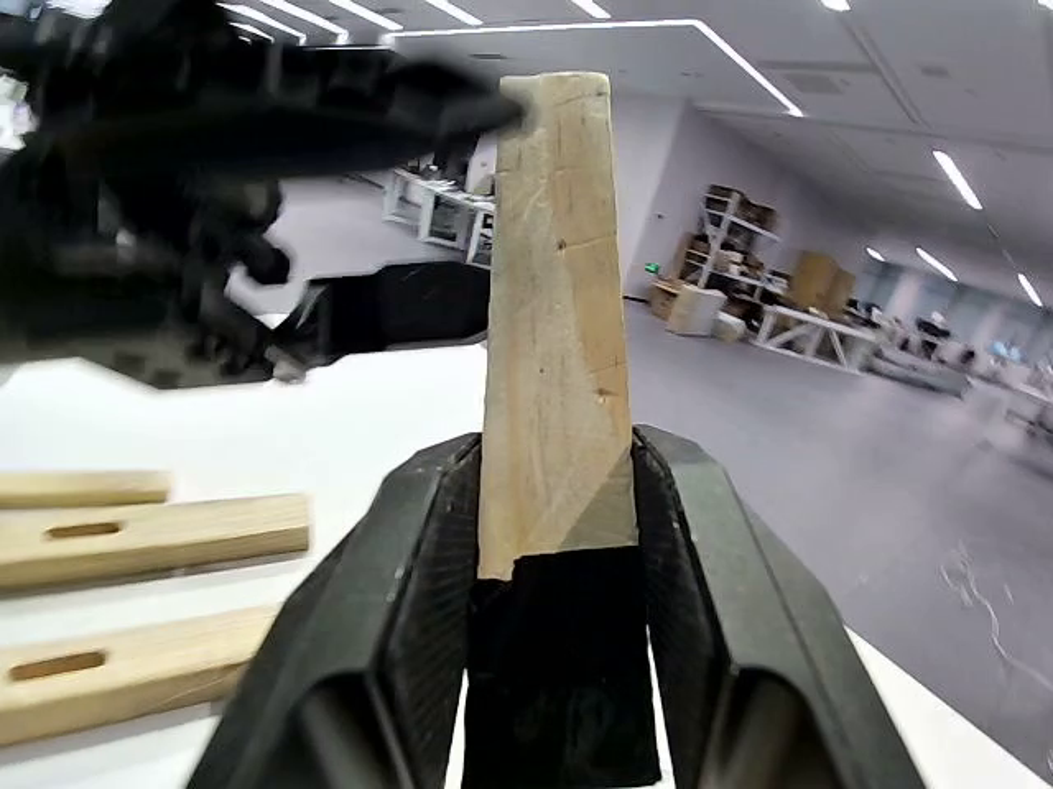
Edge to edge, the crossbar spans 2.8 cm.
